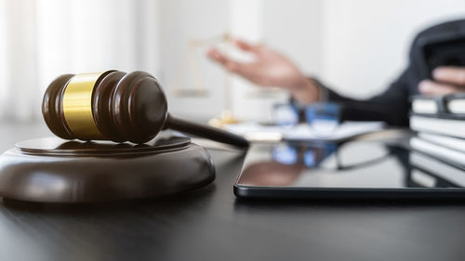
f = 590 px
Any idea how far the gavel handle at x=205, y=132 is from the eyeglasses at x=309, y=115, in centimetres? Number only.
39.2
Say how much deeper the eyeglasses at x=309, y=115 sits than the point at x=119, y=98. I need it in centimetres. Number only.
45.5
Give me the range from the camera to the gavel handle at x=205, y=132. I need it in centimetres. Number only.
60.3
Let me know whether the paper document at x=303, y=131 is farther from the camera than 50 centimetres. Return a boolean.
True
How far apart, point to point, are the paper document at x=303, y=131 and the point at x=53, y=110, in centimetres? Number only.
52.8
Could you estimate how far the point at x=84, y=175 is from the camera, in centimetres? Number only.
49.2
